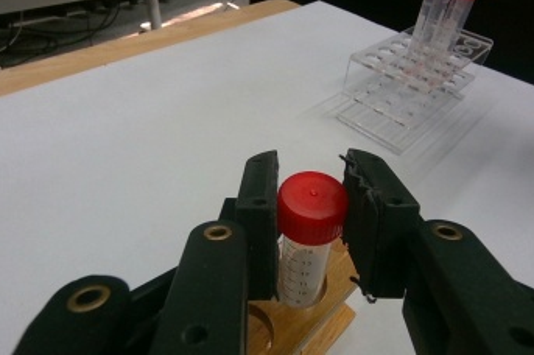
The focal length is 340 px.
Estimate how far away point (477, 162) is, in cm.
32.7
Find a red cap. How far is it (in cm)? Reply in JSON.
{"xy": [313, 201], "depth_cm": 8.8}
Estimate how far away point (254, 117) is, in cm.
34.9
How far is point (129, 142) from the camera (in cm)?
30.7
